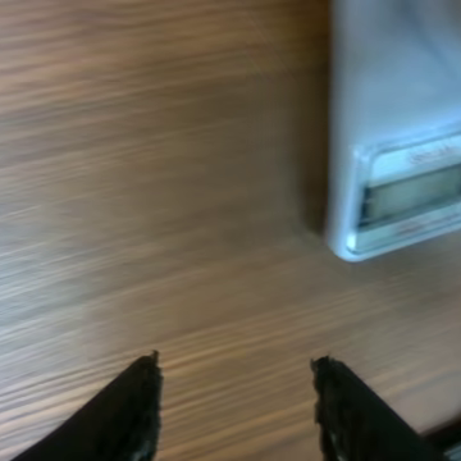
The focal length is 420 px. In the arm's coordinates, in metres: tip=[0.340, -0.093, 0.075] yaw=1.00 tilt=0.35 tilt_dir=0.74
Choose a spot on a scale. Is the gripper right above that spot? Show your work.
Scale: pixel (443, 164)
Where the gripper would land: (171, 207)
Offset right in the image ≈ 0.115 m
Offset up in the image ≈ 0.012 m
Image right, in the arm's axes = (cos(yaw), sin(yaw)) = (cos(1.00), sin(1.00)) = (0.540, 0.841)
Image up, in the arm's axes = (-sin(yaw), cos(yaw)) = (-0.841, 0.540)
Move = offset right × image right + offset up × image up = 0.115 × (0.540, 0.841) + 0.012 × (-0.841, 0.540) = (0.052, 0.103) m
New position = tip + move = (0.340, -0.093) + (0.052, 0.103) = (0.392, 0.010) m
Length of the move = √(0.052² + 0.103²) = 0.115 m
Lined up (within 0.02 m)? 0.115 ≥ 0.02, so no
